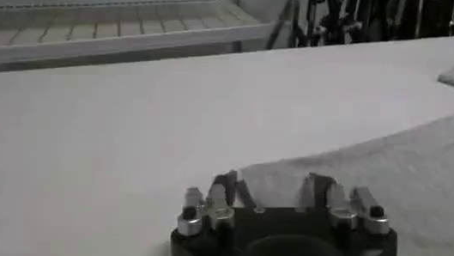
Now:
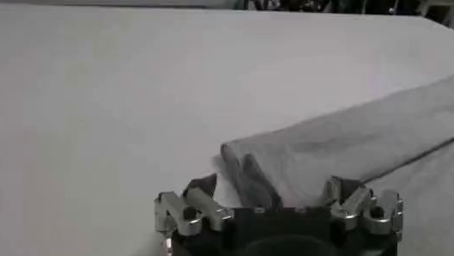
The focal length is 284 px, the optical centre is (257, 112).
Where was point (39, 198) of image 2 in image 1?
out of view
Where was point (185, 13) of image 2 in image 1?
[236, 59]
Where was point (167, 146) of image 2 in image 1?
out of view
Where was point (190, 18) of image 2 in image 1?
[244, 66]
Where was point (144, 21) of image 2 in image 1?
[188, 76]
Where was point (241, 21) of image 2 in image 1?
[307, 64]
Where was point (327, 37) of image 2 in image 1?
[424, 76]
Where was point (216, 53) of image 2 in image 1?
[294, 122]
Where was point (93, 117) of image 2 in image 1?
out of view
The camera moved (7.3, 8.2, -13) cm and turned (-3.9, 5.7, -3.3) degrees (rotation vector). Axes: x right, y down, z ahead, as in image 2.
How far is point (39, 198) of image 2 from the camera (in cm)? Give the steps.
In image 1: out of view, so can't triangulate
Estimated depth ~ 20.6 cm
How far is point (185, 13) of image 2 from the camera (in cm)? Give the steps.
In image 1: (236, 59)
Lens distortion: small
Corrected for the turn = (236, 59) rotated by (3.9, -5.7, 3.3) degrees = (210, 36)
Parallax in x = 210 - 185 = 25 px
Pixels from centre = 210 - 257 = -47 px
Depth = (focal length * move right - pixels from centre * move ahead) / parallax = (284 * 7.3 - (-47) * (-13)) / 25 = (2073.2 - 611) / 25 = 1462.2 / 25 = 58.5 cm
